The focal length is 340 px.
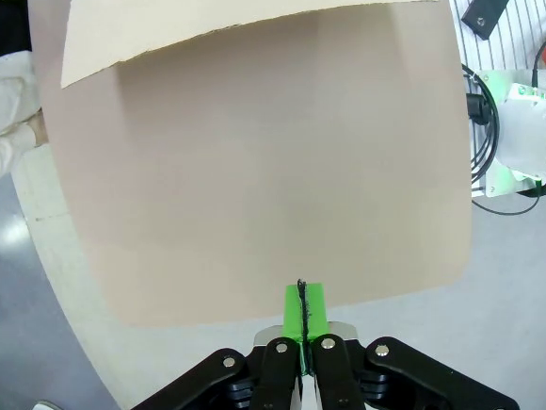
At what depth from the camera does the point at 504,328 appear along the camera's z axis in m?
1.318

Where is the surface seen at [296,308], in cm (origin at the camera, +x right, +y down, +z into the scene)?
(0.9, 4.0, 12.9)

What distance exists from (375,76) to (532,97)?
12.41 inches

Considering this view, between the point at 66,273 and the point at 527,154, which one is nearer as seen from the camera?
the point at 527,154

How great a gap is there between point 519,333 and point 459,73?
1.612 metres

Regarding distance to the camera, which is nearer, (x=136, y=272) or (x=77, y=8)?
(x=77, y=8)

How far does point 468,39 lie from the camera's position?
0.492m

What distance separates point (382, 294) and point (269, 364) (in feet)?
1.434

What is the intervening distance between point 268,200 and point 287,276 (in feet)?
0.386

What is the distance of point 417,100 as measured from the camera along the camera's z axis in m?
0.399

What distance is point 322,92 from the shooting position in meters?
0.402

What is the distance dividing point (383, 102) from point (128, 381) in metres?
2.050

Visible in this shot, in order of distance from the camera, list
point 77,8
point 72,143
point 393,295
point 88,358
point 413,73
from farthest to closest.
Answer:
1. point 88,358
2. point 393,295
3. point 72,143
4. point 413,73
5. point 77,8

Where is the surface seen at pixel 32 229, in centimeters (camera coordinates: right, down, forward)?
(-124.3, 12.5, 145.7)

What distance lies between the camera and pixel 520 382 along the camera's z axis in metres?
1.506

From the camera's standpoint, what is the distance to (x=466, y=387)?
0.245ft

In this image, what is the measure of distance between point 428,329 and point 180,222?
4.220 feet

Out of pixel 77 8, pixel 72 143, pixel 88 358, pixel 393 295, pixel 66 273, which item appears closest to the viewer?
pixel 77 8

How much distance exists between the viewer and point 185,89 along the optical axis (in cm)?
40.7

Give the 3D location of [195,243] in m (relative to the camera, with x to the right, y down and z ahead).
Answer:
(-0.110, 0.055, 0.473)

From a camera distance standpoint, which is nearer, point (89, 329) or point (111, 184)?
point (111, 184)

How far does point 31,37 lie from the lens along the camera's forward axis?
0.381 metres

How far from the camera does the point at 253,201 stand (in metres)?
0.450
